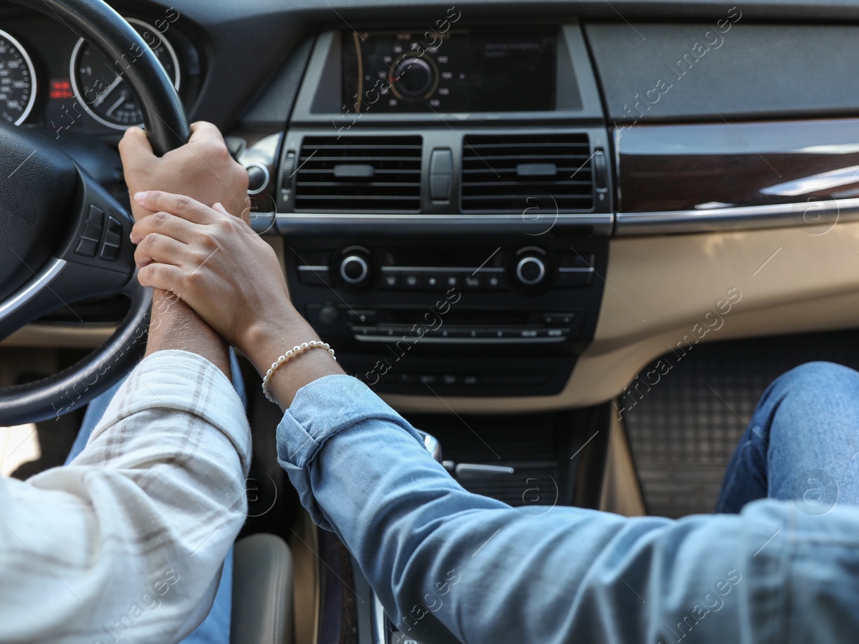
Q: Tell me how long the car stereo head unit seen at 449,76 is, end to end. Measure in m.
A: 0.30
